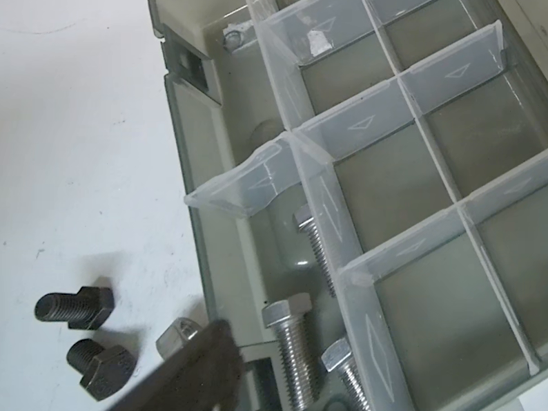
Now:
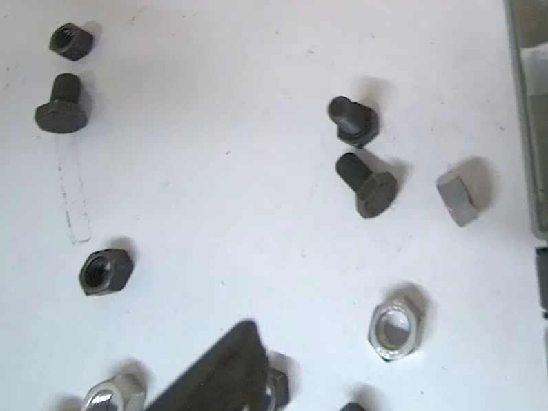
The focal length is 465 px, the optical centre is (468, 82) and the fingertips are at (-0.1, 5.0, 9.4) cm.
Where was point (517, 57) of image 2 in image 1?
[187, 203]
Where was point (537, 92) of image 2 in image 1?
[249, 213]
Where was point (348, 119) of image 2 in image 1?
[61, 311]
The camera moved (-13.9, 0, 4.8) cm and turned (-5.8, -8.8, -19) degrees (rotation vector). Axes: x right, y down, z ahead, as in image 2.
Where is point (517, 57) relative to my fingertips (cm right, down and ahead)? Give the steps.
Same point in image 1: (187, 203)
Lens distortion: small
With the camera's turn undone = (187, 203) rotated by (5.8, 8.8, 19) degrees = (264, 70)
Shift in x = 264 - 517 = -253 px
Pixels from centre = 264 - 468 = -204 px
Depth = (focal length * move right - pixels from centre * move ahead) / shift = (465 * (-13.9) - (-204) * 4.8) / (-253) = (-6463.5 - (-979.2)) / (-253) = -5484.3 / (-253) = 21.7 cm
Right of the camera = (x - centre x) * depth / focal length = (517 - 468) * 21.7 / 465 = 2.3 cm
Down from the camera = (y - centre y) * depth / focal length = (57 - 82) * 21.7 / 465 = -1.2 cm
From the fingertips = (right, down, depth) - fingertips = (2.3, -1.2, 21.7) - (-0.1, 5.0, 9.4) = (2.4, -6.2, 12.3) cm
Between the fingers? no
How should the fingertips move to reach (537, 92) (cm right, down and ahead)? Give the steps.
Same point in image 1: (249, 213)
Lens distortion: small
With the camera's turn undone = (249, 213) rotated by (5.8, 8.8, 19) degrees = (312, 97)
Shift in x = 312 - 537 = -225 px
Pixels from centre = 312 - 468 = -156 px
Depth = (focal length * move right - pixels from centre * move ahead) / shift = (465 * (-13.9) - (-156) * 4.8) / (-225) = (-6463.5 - (-748.8)) / (-225) = -5714.7 / (-225) = 25.4 cm
Right of the camera = (x - centre x) * depth / focal length = (537 - 468) * 25.4 / 465 = 3.8 cm
Down from the camera = (y - centre y) * depth / focal length = (92 - 82) * 25.4 / 465 = 0.5 cm
From the fingertips = (right, down, depth) - fingertips = (3.8, 0.5, 25.4) - (-0.1, 5.0, 9.4) = (3.9, -4.5, 16.0) cm
Between the fingers? no
